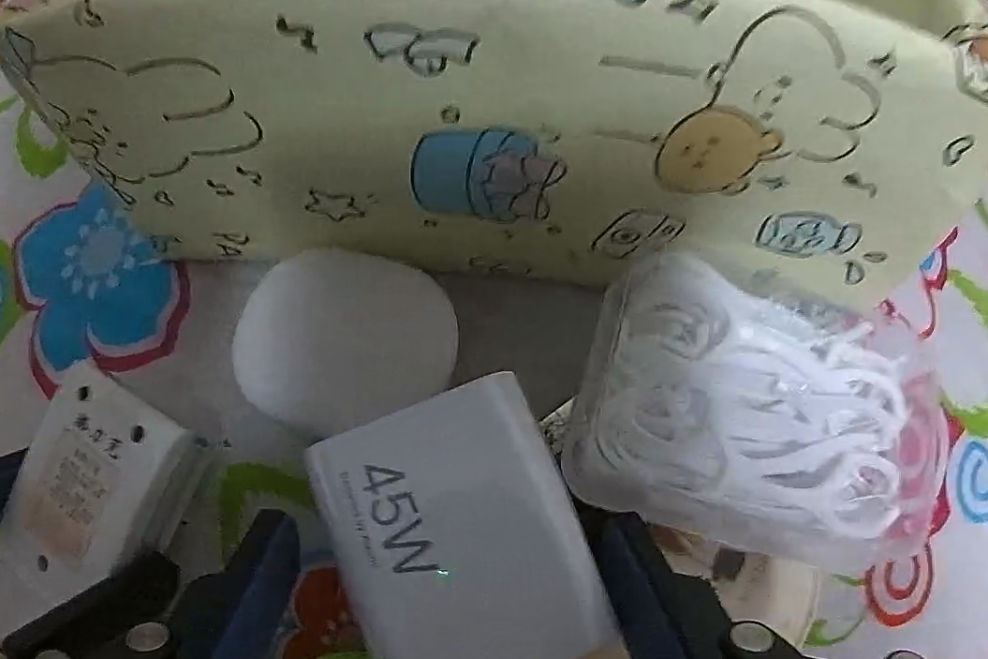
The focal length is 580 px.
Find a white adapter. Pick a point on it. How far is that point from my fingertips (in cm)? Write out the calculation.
Where the fingertips would meet: at (452, 533), depth ~ 12.9 cm
White adapter: at (464, 560), depth ~ 9.8 cm
Ahead = object depth - fingertip depth = 9.8 - 12.9 = -3.1 cm
Right of the fingertips ~ 0.2 cm
Down from the fingertips ~ -0.4 cm
Distance = sqrt(ahead**2 + right**2 + down**2) = sqrt((-3.1)**2 + 0.2**2 + (-0.4)**2) = 3.1 cm
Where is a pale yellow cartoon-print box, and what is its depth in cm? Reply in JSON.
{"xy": [501, 14], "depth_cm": 6.6}
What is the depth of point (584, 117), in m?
0.084
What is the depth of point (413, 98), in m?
0.084
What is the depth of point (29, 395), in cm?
14.9
